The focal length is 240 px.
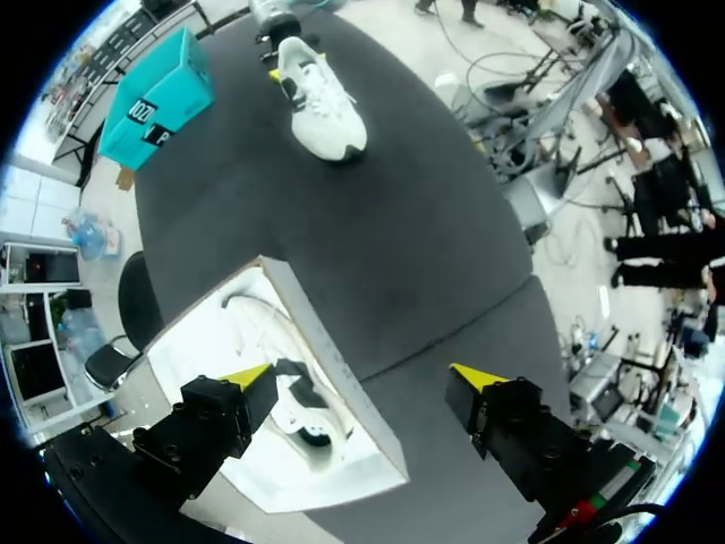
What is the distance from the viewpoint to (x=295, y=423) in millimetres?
268

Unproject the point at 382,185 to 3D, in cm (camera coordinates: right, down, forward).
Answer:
(3.0, -14.9, 36.4)

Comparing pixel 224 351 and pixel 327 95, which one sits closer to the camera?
pixel 327 95

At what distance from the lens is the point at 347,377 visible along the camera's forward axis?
12.41 inches

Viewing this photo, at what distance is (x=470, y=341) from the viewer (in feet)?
1.19

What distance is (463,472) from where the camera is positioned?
35.7 centimetres

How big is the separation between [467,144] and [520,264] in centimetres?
24.2

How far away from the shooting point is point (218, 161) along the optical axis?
1.192 feet

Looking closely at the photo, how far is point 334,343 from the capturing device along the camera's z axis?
1.178 feet

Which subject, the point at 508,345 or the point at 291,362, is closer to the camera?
the point at 291,362

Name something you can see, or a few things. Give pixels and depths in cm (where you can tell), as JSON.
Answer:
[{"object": "box wall", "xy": [327, 362], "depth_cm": 28.2}, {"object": "table shoe", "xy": [321, 102], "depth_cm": 28.9}, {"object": "boxed shoe", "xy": [307, 424]}]

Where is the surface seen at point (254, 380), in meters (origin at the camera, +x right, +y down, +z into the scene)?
(-0.048, 0.045, 0.090)

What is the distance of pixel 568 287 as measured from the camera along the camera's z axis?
1.14 meters

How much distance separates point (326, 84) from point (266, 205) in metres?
0.23

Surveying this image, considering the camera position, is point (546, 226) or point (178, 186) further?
point (546, 226)

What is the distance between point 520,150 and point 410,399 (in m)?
1.22

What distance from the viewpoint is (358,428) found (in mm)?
350

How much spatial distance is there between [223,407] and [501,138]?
1.43 metres
